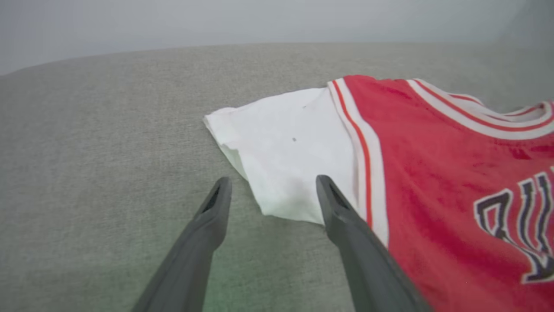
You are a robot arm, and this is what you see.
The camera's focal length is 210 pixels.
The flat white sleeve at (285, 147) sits 16.7 cm from the camera.
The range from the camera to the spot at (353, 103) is 19.6 cm.
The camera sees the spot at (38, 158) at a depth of 15.6 cm.
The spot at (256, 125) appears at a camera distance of 17.6 cm.
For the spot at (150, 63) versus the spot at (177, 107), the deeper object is the spot at (150, 63).
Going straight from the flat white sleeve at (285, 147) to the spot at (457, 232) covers 13.0 cm.
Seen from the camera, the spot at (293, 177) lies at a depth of 15.1 cm.
